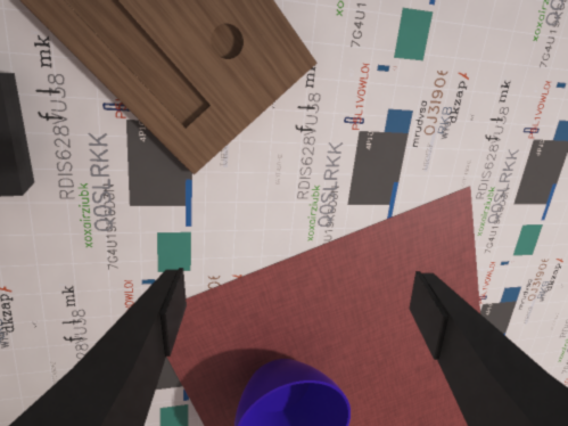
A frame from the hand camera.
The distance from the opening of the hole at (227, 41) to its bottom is 0.7cm.
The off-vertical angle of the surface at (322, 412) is 24 deg.
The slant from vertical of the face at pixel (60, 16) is 90 deg.
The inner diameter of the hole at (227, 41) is 2.2cm.
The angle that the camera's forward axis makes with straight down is 27 deg.
